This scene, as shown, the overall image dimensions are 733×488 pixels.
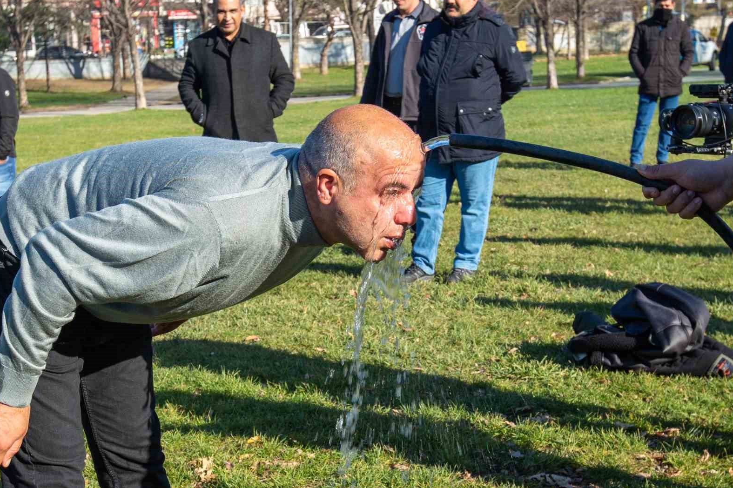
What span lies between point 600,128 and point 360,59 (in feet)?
59.0

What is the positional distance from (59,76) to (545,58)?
34.0 metres

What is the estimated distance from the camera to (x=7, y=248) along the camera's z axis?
265 centimetres

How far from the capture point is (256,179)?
2.47 meters

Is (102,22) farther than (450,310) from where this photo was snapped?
Yes

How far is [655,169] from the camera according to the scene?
3033 millimetres

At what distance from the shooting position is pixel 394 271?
11.8 ft

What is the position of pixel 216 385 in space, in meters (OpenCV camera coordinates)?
(-0.87, 0.82, 5.00)

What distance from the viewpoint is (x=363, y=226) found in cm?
254

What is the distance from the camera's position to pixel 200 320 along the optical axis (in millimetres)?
6321

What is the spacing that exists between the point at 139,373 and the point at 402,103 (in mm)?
5019

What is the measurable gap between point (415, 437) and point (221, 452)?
37.2 inches

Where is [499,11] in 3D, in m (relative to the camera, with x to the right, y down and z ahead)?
(8.13, -14.22, 52.79)

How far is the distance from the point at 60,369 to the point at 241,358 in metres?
2.74

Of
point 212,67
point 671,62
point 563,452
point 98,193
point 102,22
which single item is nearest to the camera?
point 98,193

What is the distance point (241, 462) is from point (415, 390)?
3.81ft

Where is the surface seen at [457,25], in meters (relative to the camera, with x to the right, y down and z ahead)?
(0.73, -1.76, 6.97)

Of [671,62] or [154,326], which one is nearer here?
[154,326]

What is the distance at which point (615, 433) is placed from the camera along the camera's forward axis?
4.25m

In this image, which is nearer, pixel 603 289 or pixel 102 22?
pixel 603 289

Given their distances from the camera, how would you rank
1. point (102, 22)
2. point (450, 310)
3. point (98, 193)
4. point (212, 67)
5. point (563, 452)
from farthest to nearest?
point (102, 22), point (212, 67), point (450, 310), point (563, 452), point (98, 193)

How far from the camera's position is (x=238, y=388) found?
16.2 ft

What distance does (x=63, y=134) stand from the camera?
2276 centimetres
